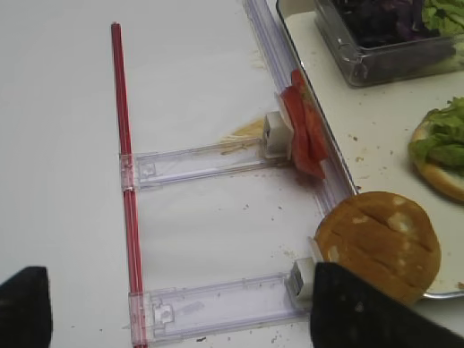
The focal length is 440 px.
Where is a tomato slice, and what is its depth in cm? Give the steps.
Location: (305, 165)
Endpoints: (285, 89), (311, 174)
Apparent size = sqrt((311 - 285)^2 + (174 - 89)^2) = 89 px
Actual size ≈ 7.8 cm
Depth = focal length * actual size / apparent size = 440 * 7.8 / 89 = 38.6 cm
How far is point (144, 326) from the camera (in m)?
0.329
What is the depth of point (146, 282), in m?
0.347
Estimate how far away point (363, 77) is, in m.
0.429
